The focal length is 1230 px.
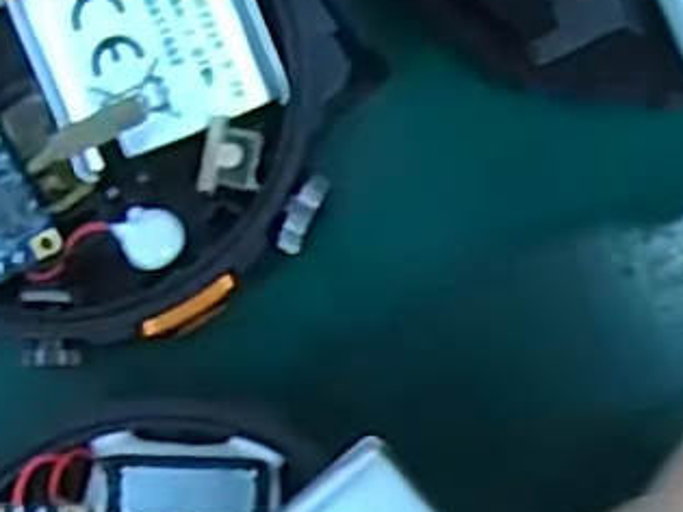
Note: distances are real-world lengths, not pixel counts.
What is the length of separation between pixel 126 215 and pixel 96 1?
0.020 m

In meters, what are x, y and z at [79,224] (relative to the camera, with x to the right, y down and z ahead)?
(-0.025, -0.003, 0.116)

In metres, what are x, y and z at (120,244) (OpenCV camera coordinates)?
(-0.021, -0.001, 0.115)

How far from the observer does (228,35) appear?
0.116 metres

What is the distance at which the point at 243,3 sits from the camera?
11.6 centimetres

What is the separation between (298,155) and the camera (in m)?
0.113

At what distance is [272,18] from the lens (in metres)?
0.116

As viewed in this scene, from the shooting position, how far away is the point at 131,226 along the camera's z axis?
0.116m

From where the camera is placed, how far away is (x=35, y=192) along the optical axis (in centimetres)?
11.6

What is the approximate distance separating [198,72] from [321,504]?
0.042m

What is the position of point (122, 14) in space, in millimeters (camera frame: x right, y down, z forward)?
(-20, -22, 114)

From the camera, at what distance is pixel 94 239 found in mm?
115

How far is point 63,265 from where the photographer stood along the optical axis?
0.374ft

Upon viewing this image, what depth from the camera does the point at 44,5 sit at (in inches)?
4.46
